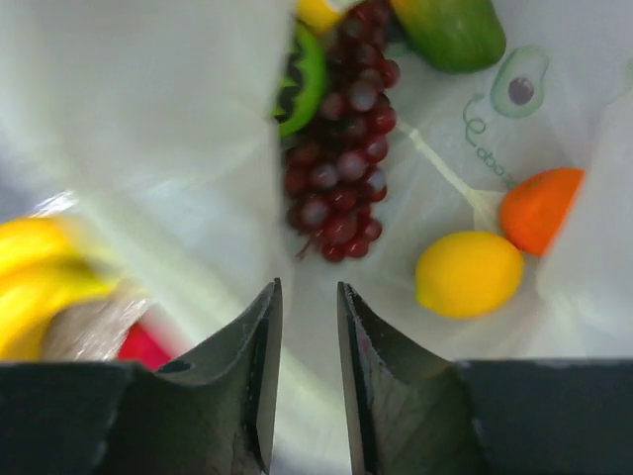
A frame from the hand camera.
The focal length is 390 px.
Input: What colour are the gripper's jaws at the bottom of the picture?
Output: The gripper's jaws are black.
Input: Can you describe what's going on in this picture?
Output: A black gripper is pointed at a pale cloth or bag with fruit lying on it, including dark red grapes, a yellow lemon and an orange fruit. Green items sit near the top, and blurry yellow and red things show at the lower left. The pale material has a printed avocado drawing on it.
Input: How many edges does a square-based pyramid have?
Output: Eight edges
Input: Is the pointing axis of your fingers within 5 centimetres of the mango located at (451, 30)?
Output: no
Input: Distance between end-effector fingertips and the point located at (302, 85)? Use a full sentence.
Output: From the fingertips, the distance to the point located at (302, 85) comes to 14.0 centimetres.
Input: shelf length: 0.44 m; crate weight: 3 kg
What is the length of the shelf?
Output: The shelf is 0.44 m long.
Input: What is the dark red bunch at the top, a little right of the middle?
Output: A bunch of grapes
